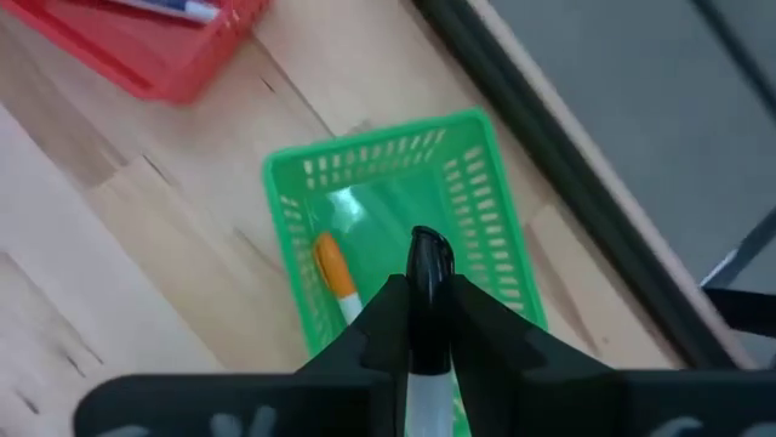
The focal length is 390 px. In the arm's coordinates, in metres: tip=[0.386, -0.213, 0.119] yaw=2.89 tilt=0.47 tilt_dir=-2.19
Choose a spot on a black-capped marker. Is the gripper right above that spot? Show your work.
Black-capped marker: at (427, 273)
Going straight down, the gripper lands at: (427, 287)
Offset right in the picture ≈ -0.002 m
Offset up in the picture ≈ 0.005 m
Picture right, in the arm's axes = (cos(yaw), sin(yaw)) = (cos(2.89), sin(2.89)) = (-0.969, 0.249)
Picture up, in the arm's axes = (-sin(yaw), cos(yaw)) = (-0.249, -0.969)
Move = offset right × picture right + offset up × picture up = -0.002 × (-0.969, 0.249) + 0.005 × (-0.249, -0.969) = (0.001, -0.005) m
Goal = tip + move = (0.386, -0.213) + (0.001, -0.005) = (0.387, -0.218) m
Distance to move = √(0.001² + (-0.005)²) = 0.005 m
Lined up (within 0.02 m)? 0.005 < 0.02, so yes
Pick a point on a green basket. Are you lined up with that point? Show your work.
Green basket: at (486, 208)
Going straight down, the gripper lands at: (427, 287)
Offset right in the picture ≈ 0.059 m
Offset up in the picture ≈ 0.034 m
Picture right, in the arm's axes = (cos(yaw), sin(yaw)) = (cos(2.89), sin(2.89)) = (-0.969, 0.249)
Picture up, in the arm's axes = (-sin(yaw), cos(yaw)) = (-0.249, -0.969)
Move = offset right × picture right + offset up × picture up = 0.059 × (-0.969, 0.249) + 0.034 × (-0.249, -0.969) = (-0.066, -0.018) m
Goal = tip + move = (0.386, -0.213) + (-0.066, -0.018) = (0.320, -0.231) m
Distance to move = √((-0.066)² + (-0.018)²) = 0.068 m
Lined up (within 0.02 m)? 0.068 ≥ 0.02, so no
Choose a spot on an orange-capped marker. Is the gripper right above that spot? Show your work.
Orange-capped marker: at (334, 270)
Going straight down, the gripper lands at: (427, 287)
Offset right in the picture ≈ -0.020 m
Offset up in the picture ≈ -0.001 m
Picture right, in the arm's axes = (cos(yaw), sin(yaw)) = (cos(2.89), sin(2.89)) = (-0.969, 0.249)
Picture up, in the arm's axes = (-sin(yaw), cos(yaw)) = (-0.249, -0.969)
Move = offset right × picture right + offset up × picture up = -0.020 × (-0.969, 0.249) + (-0.001) × (-0.249, -0.969) = (0.020, -0.004) m
Goal = tip + move = (0.386, -0.213) + (0.020, -0.004) = (0.406, -0.217) m
Distance to move = √(0.020² + (-0.004)²) = 0.02040 m
Lined up (within 0.02 m)? 0.02040 ≥ 0.02, so no
